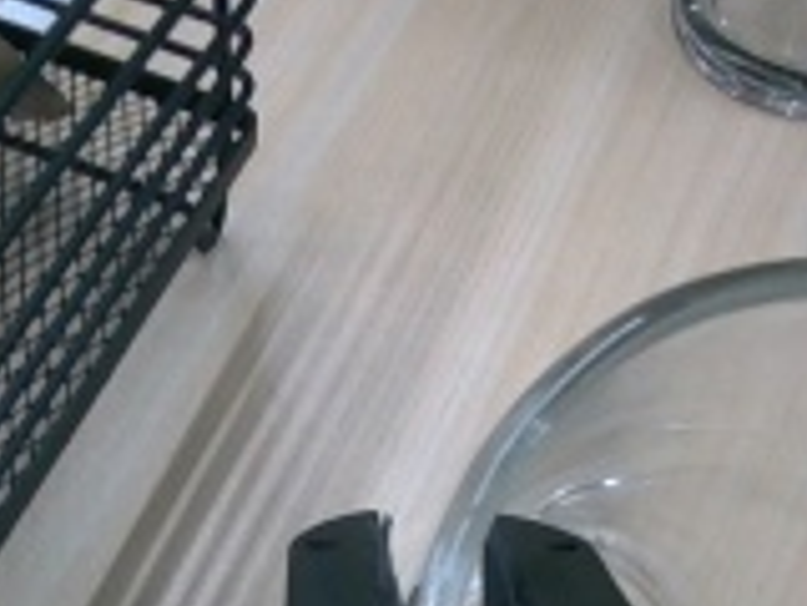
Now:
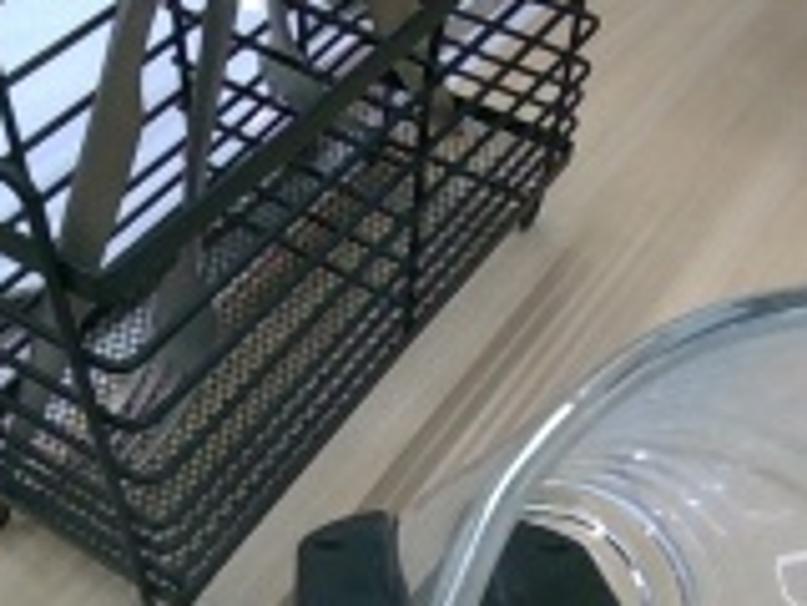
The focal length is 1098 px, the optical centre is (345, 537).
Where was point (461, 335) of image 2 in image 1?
[112, 470]
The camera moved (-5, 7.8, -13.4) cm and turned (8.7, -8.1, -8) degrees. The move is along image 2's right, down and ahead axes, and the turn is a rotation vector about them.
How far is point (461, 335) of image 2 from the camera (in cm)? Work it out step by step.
In image 1: (112, 470)
Lens distortion: small
With the camera's turn undone = (112, 470) rotated by (-8.7, 8.1, 8) degrees = (270, 616)
Shift in y = 616 - 335 = 281 px
Pixels from centre = 616 - 537 = 79 px
Depth = (focal length · move down - pixels from centre · move ahead) / shift = (1098 · 7.8 - 79 · (-13.4)) / 281 = (8564.4 - (-1058.6)) / 281 = 9623 / 281 = 34.2 cm
